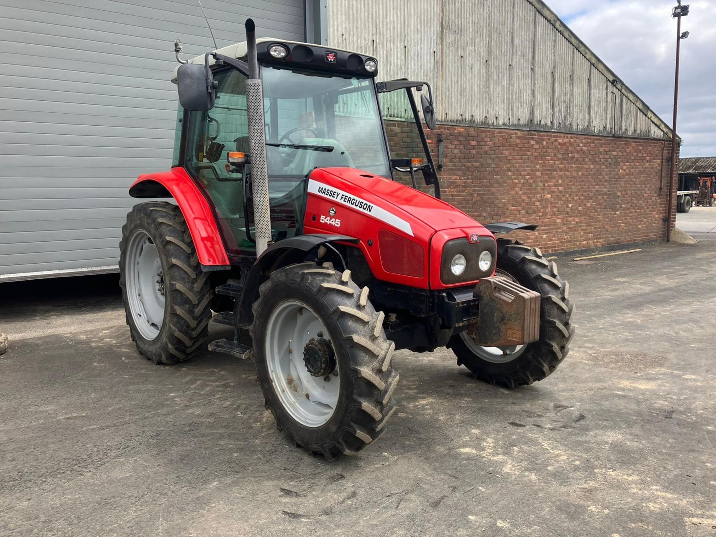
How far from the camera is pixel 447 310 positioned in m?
3.46

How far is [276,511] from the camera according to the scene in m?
2.75

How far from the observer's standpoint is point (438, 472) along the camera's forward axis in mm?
3121

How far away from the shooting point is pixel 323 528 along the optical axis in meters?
2.61

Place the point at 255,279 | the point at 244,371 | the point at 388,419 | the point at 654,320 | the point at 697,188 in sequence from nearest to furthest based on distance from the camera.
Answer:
the point at 388,419, the point at 255,279, the point at 244,371, the point at 654,320, the point at 697,188

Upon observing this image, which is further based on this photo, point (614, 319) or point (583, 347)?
point (614, 319)

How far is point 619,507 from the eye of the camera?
2.78 m

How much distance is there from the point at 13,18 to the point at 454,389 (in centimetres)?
601

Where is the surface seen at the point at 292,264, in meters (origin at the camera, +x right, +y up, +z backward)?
(-0.39, 0.03, -3.67)

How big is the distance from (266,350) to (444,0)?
8.72m

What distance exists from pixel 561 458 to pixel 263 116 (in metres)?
2.63

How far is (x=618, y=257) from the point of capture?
1280cm

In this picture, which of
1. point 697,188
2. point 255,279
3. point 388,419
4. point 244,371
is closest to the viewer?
point 388,419

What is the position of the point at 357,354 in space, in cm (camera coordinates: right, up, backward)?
(0, -42, -298)

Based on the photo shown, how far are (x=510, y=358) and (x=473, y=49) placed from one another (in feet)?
26.4

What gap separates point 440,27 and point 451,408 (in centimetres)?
811

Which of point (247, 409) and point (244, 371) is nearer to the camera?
point (247, 409)

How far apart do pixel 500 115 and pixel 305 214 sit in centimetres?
835

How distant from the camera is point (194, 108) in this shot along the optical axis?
12.0 ft

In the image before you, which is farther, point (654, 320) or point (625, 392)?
point (654, 320)

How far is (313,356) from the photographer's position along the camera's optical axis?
10.9 ft

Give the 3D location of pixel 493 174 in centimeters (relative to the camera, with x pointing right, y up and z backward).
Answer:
(249, 173, -1122)

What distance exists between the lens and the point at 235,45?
169 inches
